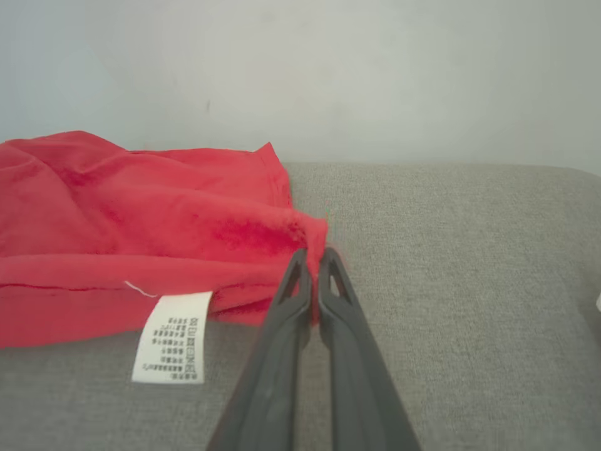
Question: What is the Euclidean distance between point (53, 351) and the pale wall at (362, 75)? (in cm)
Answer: 39.6 centimeters

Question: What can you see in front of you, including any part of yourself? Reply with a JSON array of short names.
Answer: ["red cloth", "white tag", "grey surface", "pale wall", "gripper fingers", "white and dark object at right edge"]

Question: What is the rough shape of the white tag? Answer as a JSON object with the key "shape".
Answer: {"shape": "rectangular"}

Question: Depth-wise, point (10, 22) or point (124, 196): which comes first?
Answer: point (124, 196)

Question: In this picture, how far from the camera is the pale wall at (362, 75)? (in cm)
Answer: 38.5 centimeters

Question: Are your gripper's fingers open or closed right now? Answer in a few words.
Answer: Closed or nearly closed

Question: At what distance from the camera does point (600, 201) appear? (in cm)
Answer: 26.2 centimeters

